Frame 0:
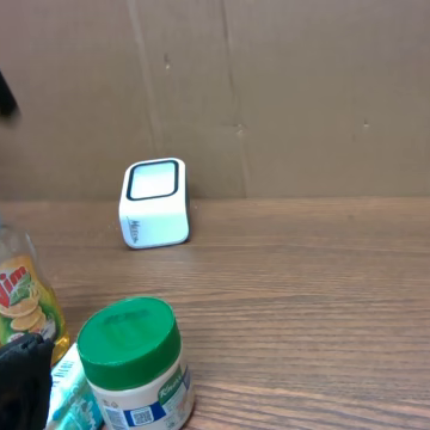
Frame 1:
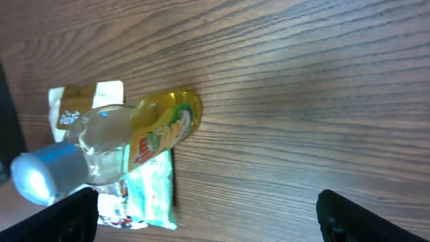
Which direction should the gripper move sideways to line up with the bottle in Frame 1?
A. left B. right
A. left

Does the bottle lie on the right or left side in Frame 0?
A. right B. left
B. left

